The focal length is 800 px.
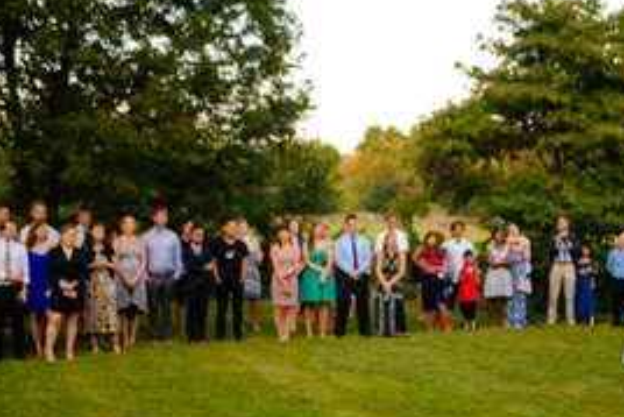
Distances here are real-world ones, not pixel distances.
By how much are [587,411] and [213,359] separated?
606 cm

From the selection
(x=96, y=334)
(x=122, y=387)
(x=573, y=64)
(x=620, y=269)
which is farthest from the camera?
(x=573, y=64)

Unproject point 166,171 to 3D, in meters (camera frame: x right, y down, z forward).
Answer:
(-3.39, -0.82, 20.28)

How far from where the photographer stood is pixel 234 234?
14.8 metres

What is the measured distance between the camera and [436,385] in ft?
34.4

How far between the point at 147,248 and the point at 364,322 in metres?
4.37

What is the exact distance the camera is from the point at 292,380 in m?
11.0

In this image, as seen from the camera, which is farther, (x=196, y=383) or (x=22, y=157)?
(x=22, y=157)

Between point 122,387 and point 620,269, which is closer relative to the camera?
point 122,387

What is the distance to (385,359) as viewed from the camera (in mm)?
12555

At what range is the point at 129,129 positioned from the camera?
727 inches

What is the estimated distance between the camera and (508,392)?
1003 centimetres

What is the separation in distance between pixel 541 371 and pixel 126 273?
696 centimetres

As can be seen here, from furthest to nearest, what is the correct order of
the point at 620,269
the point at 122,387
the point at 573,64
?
the point at 573,64 → the point at 620,269 → the point at 122,387

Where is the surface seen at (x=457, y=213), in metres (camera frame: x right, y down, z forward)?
(4.18, 0.13, 22.80)

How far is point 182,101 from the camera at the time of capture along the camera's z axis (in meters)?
19.8

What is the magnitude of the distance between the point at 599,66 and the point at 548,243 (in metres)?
4.58

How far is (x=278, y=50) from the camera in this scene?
73.9 feet

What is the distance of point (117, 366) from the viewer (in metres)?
12.0

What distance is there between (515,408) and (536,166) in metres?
12.7

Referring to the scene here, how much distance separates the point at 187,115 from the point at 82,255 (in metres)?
8.21

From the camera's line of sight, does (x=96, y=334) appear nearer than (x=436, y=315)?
Yes

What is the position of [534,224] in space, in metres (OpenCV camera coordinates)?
(5.43, 0.38, 19.18)
